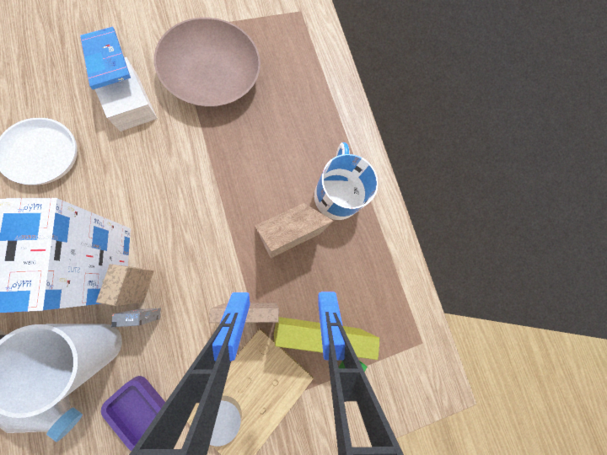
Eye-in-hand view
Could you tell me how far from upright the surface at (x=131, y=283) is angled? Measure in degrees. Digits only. 0
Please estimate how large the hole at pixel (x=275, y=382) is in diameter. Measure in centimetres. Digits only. 0.8
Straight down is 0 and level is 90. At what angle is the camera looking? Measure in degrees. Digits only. 14
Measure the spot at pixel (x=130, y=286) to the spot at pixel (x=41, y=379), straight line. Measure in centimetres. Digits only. 12.1
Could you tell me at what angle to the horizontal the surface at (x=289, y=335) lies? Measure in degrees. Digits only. 0
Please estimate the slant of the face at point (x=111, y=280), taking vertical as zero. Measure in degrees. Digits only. 90
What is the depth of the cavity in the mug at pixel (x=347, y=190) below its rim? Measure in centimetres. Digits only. 6.9
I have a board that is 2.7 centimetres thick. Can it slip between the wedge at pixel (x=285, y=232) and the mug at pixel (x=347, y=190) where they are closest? no
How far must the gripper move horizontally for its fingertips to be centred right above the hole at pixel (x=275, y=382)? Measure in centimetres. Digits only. 12.0
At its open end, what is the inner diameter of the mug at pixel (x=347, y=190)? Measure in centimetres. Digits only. 7.5
